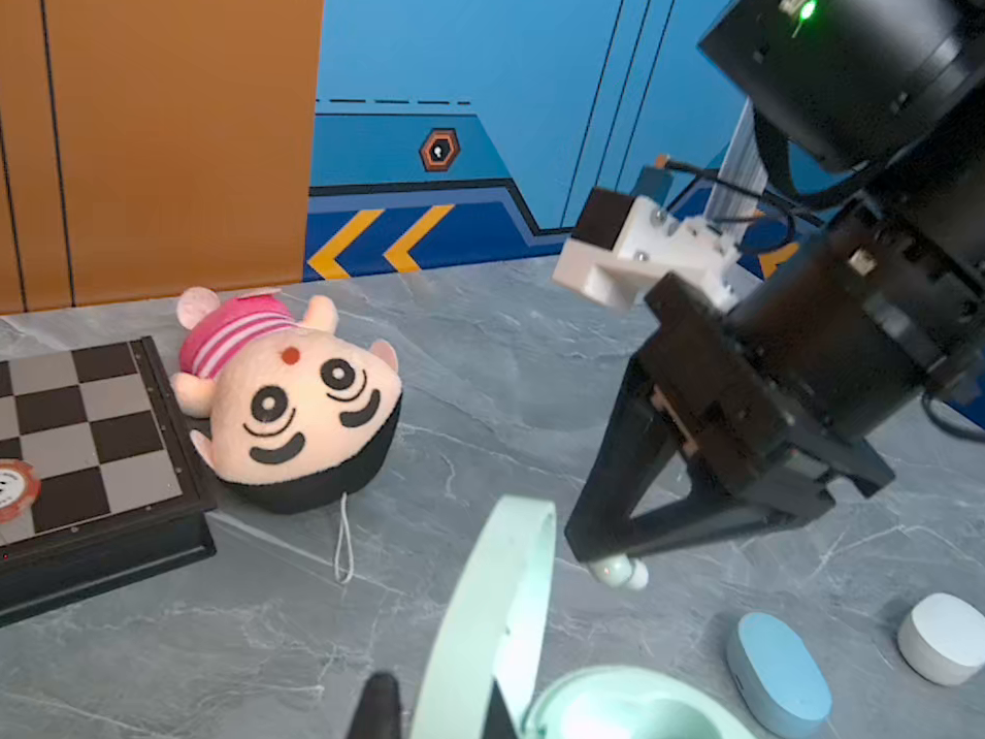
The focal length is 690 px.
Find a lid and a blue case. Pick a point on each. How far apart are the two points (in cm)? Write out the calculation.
Lid: at (493, 624), depth ≈ 8.8 cm
Blue case: at (782, 684), depth ≈ 36.9 cm
Difference across the image ≈ 23.2 cm
Depth difference = 36.9 − 8.8 = 28.1 cm
Distance = √(difference across the image² + depth difference²) = √(23.2² + 28.1²) = 36.4 cm
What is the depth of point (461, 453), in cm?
50.4
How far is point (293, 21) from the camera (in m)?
0.557
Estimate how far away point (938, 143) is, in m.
0.205
